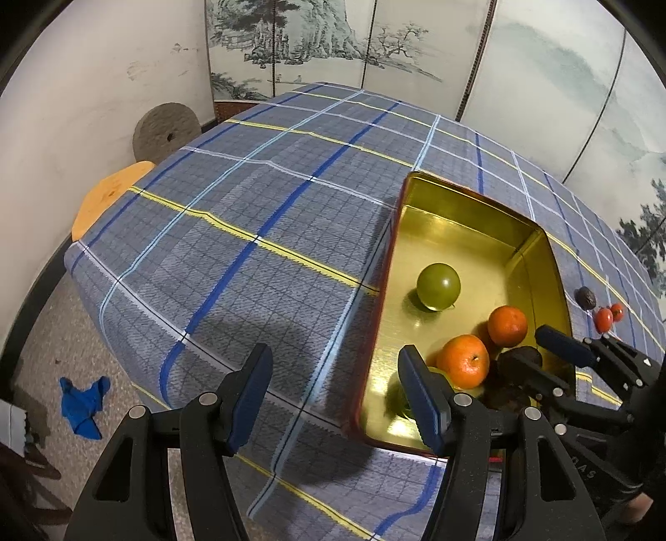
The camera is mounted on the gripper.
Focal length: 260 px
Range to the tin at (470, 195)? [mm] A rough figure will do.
226 mm

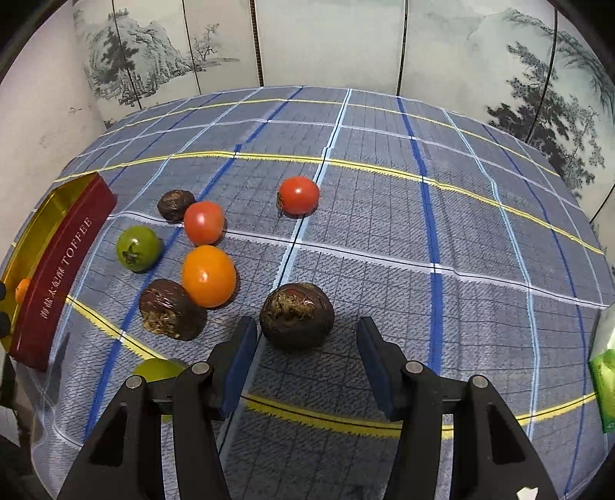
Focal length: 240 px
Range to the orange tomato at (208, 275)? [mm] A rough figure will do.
124 mm

